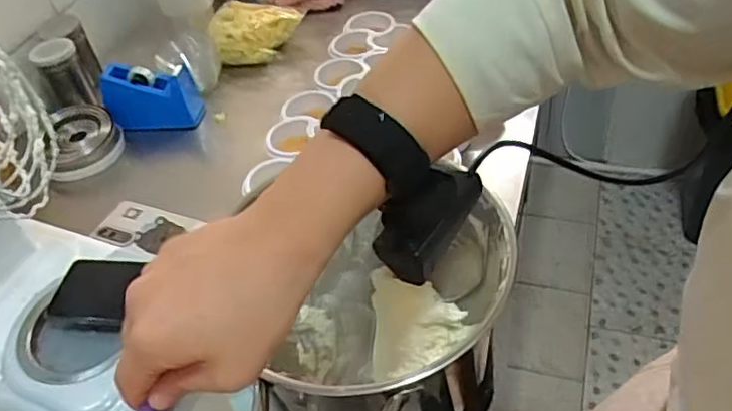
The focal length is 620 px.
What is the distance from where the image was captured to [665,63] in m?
0.30

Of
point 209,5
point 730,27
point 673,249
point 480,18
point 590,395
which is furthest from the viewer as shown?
point 673,249

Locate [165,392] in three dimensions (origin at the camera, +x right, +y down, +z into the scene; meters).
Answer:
(-0.101, 0.094, 0.314)

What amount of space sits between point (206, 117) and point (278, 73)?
0.446 feet

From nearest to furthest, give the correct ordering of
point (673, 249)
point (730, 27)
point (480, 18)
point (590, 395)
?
point (730, 27) < point (480, 18) < point (590, 395) < point (673, 249)

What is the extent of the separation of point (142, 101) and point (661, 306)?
1.26 m

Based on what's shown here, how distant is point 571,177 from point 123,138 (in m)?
1.15

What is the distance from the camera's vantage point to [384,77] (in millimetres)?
321

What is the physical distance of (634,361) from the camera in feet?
4.66

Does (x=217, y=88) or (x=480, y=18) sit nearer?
(x=480, y=18)

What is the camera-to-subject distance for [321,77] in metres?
0.92

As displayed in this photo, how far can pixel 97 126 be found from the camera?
2.956 ft

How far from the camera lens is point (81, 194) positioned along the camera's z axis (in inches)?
36.23

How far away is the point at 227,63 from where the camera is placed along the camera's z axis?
101.8cm

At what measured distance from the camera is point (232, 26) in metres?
1.01

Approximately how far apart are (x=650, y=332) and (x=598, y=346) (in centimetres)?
13.1

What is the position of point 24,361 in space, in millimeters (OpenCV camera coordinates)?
(-338, 154, 616)

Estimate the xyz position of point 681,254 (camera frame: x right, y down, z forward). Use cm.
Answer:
(80.6, 12.6, 157.2)

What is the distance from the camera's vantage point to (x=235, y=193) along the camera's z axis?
1.01 metres

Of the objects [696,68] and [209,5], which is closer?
[696,68]

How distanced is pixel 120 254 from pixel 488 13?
1.780 ft

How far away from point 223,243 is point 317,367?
336 millimetres

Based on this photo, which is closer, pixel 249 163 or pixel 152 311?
pixel 152 311
